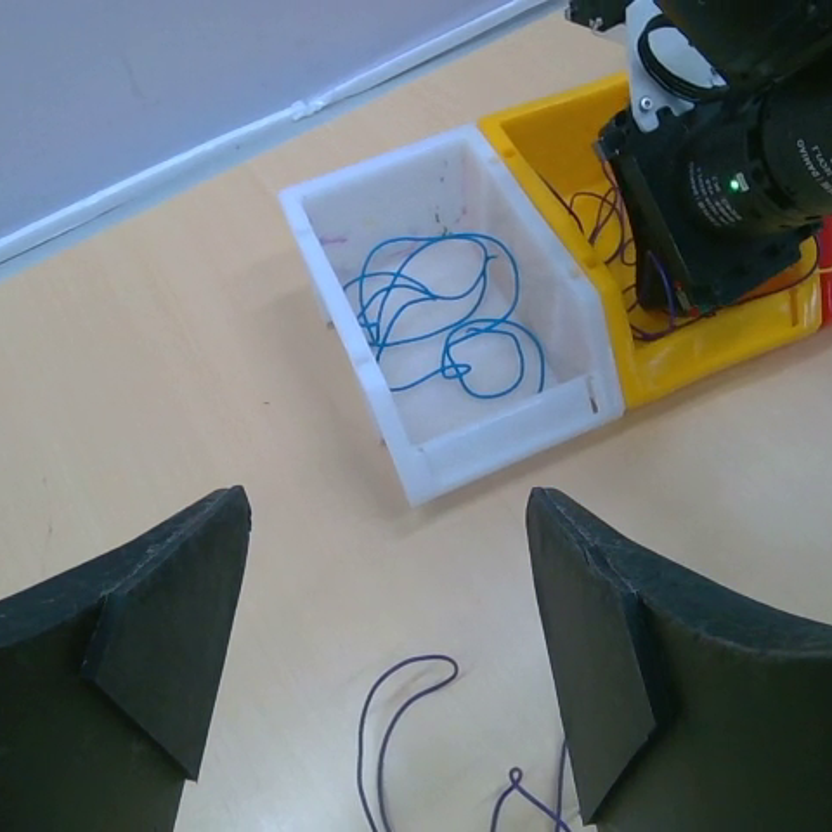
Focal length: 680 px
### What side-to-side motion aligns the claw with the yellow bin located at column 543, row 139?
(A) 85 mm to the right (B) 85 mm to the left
A

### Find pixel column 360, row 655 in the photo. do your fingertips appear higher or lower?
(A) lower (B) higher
B

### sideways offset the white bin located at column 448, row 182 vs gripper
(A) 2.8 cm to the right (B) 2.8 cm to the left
A

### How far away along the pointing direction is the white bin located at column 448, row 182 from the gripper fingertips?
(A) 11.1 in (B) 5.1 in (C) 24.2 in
A

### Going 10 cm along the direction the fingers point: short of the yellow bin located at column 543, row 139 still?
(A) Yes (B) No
A

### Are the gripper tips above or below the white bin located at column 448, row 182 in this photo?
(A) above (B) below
B

